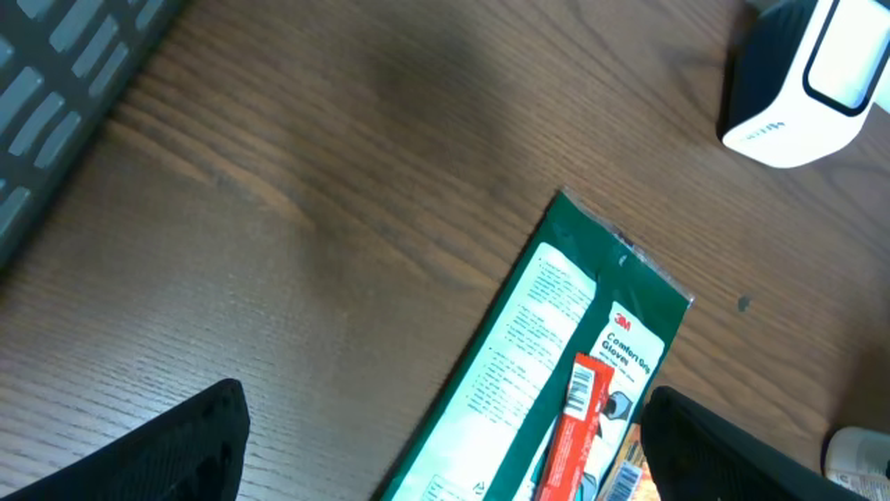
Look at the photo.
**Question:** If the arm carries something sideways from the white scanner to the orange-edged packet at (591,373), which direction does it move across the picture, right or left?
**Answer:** left

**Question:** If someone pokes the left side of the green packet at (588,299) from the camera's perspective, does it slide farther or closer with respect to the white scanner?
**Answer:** closer

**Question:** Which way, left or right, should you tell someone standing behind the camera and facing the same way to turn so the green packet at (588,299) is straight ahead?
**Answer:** right

